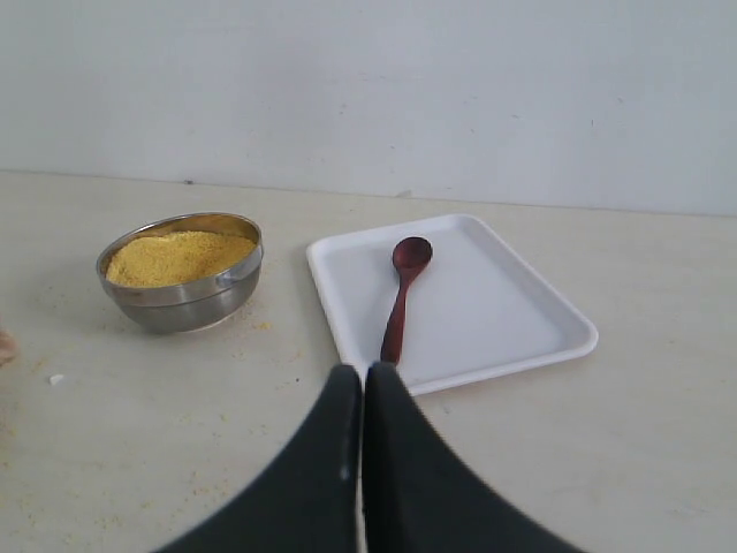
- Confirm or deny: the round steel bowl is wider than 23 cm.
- no
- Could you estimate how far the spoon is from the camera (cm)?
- 56.2 cm
